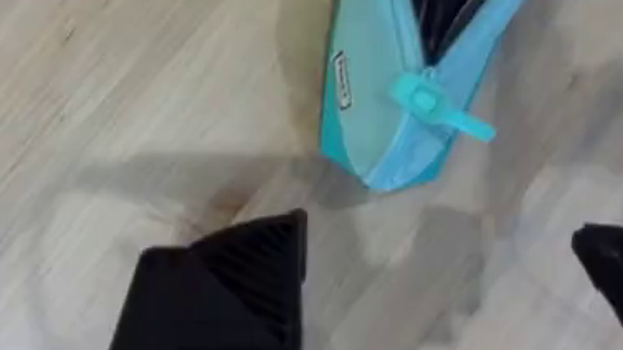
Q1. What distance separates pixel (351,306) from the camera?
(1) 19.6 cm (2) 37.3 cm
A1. 2

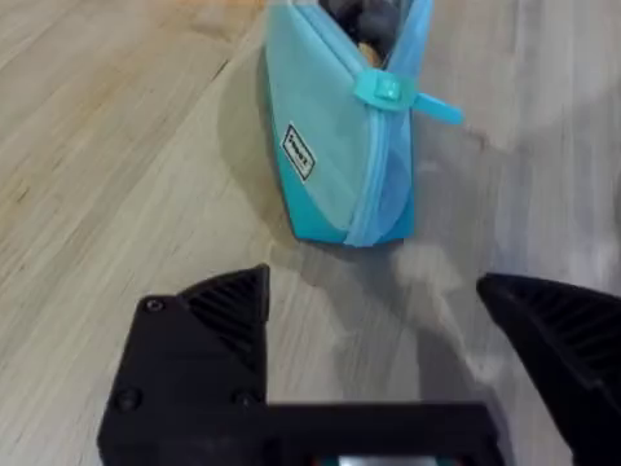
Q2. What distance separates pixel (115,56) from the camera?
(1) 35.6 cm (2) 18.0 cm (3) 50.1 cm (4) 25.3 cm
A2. 1

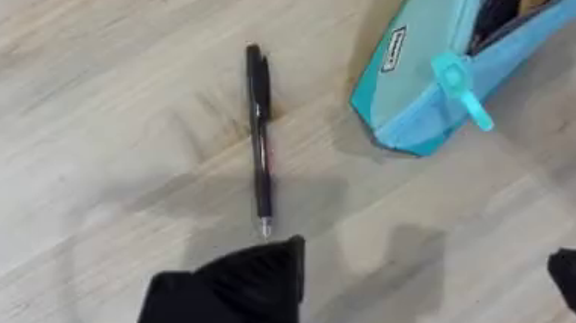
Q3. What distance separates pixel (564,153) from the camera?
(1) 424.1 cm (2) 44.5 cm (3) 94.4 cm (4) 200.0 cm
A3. 2

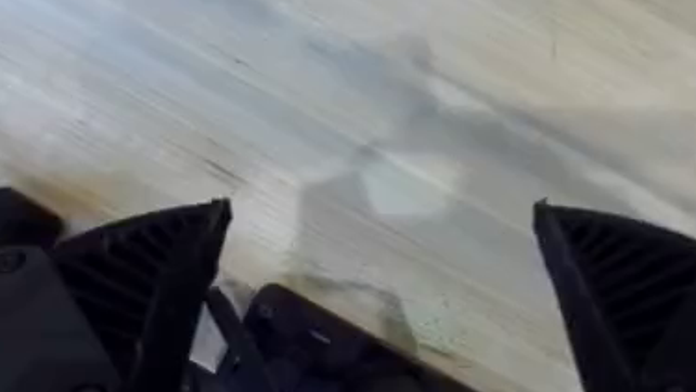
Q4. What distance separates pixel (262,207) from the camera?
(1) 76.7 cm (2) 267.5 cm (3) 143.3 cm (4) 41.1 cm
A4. 4

